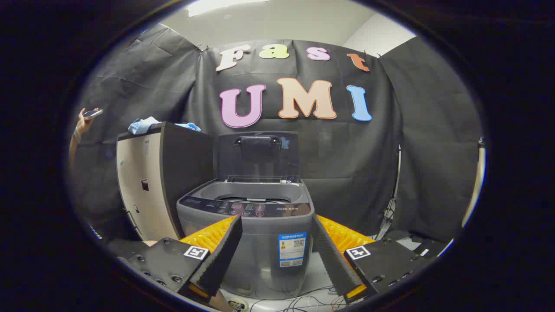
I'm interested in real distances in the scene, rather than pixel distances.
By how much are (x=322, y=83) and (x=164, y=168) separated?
87.6cm

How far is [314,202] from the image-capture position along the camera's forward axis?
75.3cm

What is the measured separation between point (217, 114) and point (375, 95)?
1024mm

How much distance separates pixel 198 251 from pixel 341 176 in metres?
0.779

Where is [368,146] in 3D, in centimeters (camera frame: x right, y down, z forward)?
(50.9, -10.0, 71.0)

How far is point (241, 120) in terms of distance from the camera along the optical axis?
2.461 ft

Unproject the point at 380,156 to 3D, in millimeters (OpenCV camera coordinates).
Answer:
(610, -35, 709)

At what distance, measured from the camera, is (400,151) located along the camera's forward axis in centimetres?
69.1

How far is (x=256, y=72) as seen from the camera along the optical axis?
0.715m

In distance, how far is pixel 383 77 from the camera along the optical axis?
0.659m

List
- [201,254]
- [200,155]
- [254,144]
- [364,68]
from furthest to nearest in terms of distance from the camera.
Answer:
[364,68] → [254,144] → [200,155] → [201,254]

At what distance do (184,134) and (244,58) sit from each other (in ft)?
2.730

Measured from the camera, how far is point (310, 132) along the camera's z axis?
726 millimetres

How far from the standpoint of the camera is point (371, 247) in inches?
2.53

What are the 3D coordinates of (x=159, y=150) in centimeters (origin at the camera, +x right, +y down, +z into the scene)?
(-28.7, -3.1, 24.5)

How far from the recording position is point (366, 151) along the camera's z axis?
71.4 cm

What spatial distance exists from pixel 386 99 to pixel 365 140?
41.7 centimetres

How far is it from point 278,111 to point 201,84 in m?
0.634

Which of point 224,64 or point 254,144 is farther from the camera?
point 224,64

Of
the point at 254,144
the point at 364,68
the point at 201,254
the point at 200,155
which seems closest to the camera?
the point at 201,254

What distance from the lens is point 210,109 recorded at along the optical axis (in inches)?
30.28

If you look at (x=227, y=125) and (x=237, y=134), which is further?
(x=227, y=125)

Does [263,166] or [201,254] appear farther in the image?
[263,166]
